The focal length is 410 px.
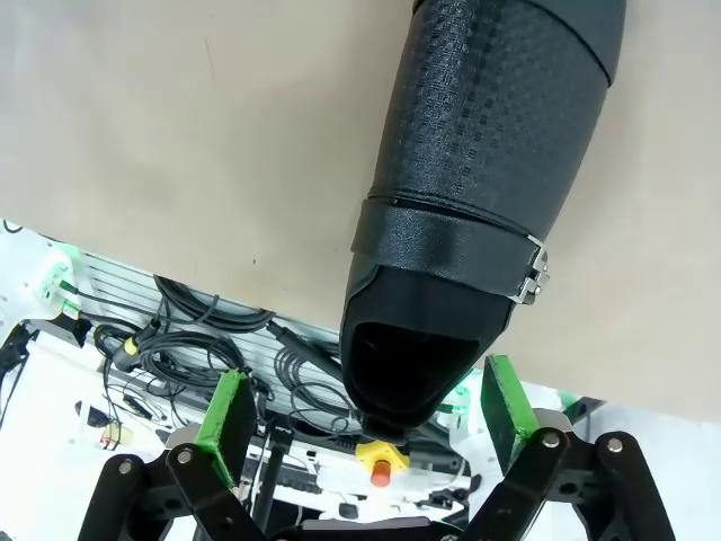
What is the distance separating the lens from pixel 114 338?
70.8 centimetres

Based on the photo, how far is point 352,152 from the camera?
20.2 centimetres

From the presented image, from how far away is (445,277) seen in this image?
0.126 m

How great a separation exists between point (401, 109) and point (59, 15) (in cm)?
21.3

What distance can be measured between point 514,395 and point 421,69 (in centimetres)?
10.6

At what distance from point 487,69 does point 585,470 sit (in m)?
0.117

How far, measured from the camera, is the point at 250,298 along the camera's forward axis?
12.05 inches

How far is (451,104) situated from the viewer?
0.384ft

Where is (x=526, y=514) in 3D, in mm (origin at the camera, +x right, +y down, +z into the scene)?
(33, 47, 68)

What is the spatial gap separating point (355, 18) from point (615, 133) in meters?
0.133

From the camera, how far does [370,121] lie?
187mm

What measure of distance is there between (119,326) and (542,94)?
0.776 m

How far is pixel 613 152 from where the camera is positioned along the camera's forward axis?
16.9cm

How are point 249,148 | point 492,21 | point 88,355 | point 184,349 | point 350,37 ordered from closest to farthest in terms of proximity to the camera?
point 492,21 → point 350,37 → point 249,148 → point 184,349 → point 88,355

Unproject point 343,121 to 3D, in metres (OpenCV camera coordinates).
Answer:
(-0.008, -0.079, 0.189)

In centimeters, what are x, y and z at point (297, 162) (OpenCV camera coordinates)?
(-3.3, -6.4, 21.2)

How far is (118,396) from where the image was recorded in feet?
2.598

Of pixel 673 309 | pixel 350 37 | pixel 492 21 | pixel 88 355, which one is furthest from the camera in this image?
pixel 88 355

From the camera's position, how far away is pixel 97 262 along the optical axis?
21.76 inches

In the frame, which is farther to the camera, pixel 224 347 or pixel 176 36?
pixel 224 347

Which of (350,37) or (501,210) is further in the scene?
(350,37)

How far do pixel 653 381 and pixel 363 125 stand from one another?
0.335m

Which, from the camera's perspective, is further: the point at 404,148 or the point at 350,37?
the point at 350,37
